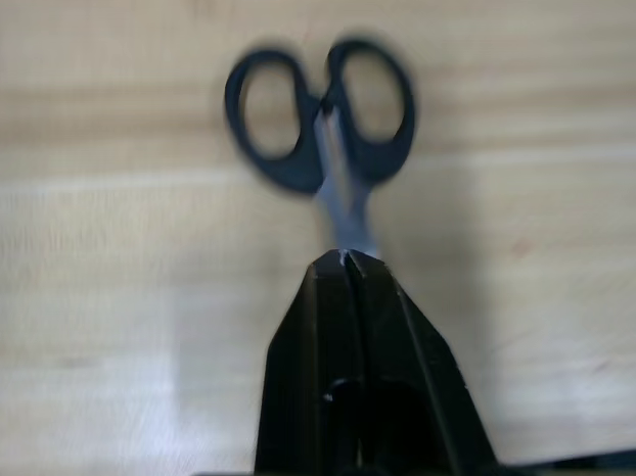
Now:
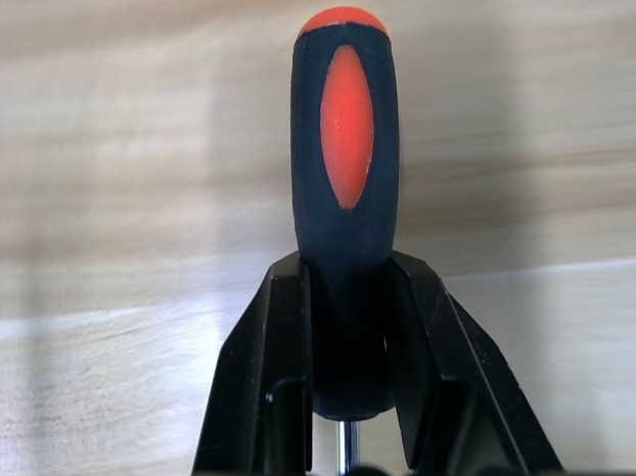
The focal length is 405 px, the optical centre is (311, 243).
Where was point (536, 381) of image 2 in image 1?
[82, 281]
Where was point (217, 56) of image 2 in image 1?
out of view
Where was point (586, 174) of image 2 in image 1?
[155, 110]
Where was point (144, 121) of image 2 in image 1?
out of view
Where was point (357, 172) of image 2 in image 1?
out of view
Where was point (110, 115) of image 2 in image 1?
out of view
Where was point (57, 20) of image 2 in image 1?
out of view
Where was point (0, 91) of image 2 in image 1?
out of view
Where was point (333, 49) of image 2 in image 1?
out of view
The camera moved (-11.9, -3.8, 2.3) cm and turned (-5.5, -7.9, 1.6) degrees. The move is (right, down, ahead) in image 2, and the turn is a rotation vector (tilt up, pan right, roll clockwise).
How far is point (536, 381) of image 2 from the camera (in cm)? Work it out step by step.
In image 1: (82, 281)
Lens distortion: small
With the camera's turn undone = (82, 281) rotated by (5.5, 7.9, -1.6) degrees = (152, 246)
Parallax in x = 152 - 536 = -384 px
Pixels from centre = 152 - 311 = -159 px
Depth = (focal length * move right - pixels from centre * move ahead) / parallax = (405 * (-11.9) - (-159) * 2.3) / (-384) = (-4819.5 - (-365.7)) / (-384) = -4453.8 / (-384) = 11.6 cm
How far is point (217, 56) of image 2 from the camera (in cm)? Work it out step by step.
In image 1: out of view, so can't triangulate
Depth by eye ≈ 12.7 cm
